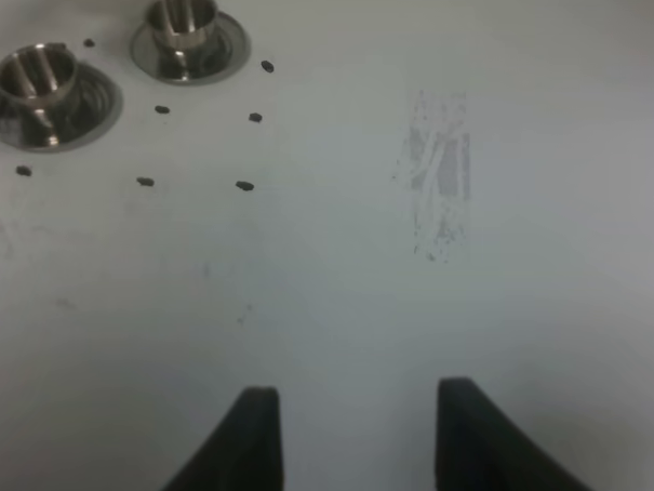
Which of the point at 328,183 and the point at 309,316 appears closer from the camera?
the point at 309,316

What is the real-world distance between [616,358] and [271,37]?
1.212 ft

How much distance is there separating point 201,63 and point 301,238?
18.6 cm

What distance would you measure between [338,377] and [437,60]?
0.295 metres

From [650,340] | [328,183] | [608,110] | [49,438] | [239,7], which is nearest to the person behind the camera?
[49,438]

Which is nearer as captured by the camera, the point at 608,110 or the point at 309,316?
the point at 309,316

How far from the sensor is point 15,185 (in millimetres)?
464

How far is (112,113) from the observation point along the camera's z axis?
0.505 metres

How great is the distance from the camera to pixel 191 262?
0.428 m

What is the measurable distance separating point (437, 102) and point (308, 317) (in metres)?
0.216

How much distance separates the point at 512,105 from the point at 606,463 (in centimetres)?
44.7

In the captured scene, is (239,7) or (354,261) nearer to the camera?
(354,261)

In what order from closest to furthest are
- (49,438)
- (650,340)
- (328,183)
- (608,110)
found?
(49,438) < (650,340) < (328,183) < (608,110)

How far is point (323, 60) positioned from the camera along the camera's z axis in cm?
54.6

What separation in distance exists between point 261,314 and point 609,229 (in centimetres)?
23.9

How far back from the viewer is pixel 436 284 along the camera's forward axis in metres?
0.418

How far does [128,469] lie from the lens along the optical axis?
10.6 centimetres

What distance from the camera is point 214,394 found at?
37.5 centimetres

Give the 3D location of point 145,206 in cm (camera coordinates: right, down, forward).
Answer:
(-12.5, -2.7, 45.5)

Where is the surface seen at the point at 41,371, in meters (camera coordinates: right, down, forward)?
(-0.164, 0.072, 0.383)

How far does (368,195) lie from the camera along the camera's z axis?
18.13 inches

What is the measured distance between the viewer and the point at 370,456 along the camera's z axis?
1.165ft

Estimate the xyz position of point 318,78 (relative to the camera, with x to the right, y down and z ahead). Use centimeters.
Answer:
(-0.7, -13.5, 53.3)
